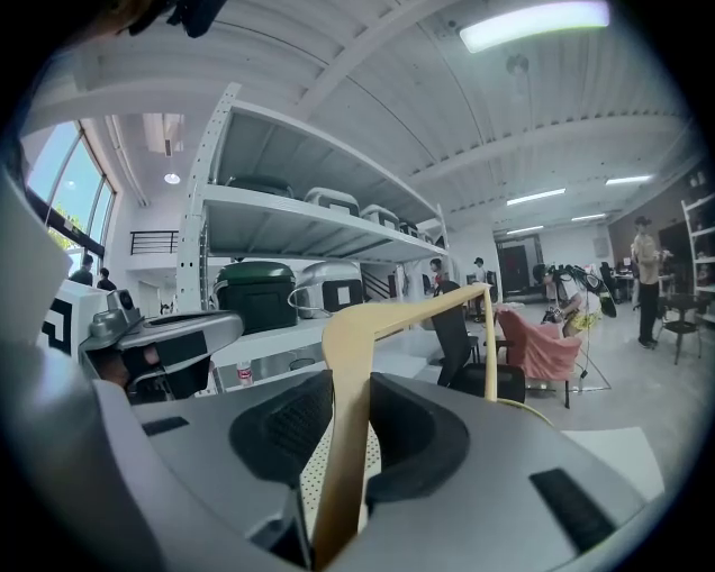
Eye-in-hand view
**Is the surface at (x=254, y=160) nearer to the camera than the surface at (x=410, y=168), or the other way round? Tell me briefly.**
That would be the surface at (x=254, y=160).

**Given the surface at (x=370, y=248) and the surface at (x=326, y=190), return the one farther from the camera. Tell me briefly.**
The surface at (x=370, y=248) is further away.

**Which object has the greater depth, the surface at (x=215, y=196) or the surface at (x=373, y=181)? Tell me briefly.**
the surface at (x=373, y=181)

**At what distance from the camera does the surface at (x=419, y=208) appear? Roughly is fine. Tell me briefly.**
144 cm, roughly.

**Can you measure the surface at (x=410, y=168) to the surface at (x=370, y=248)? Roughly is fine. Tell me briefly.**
194 cm or so.

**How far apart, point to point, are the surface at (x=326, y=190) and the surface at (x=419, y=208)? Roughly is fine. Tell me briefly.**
Straight line: 101 cm.

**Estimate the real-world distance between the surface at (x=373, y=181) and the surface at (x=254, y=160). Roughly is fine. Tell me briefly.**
Best guess: 71 cm.

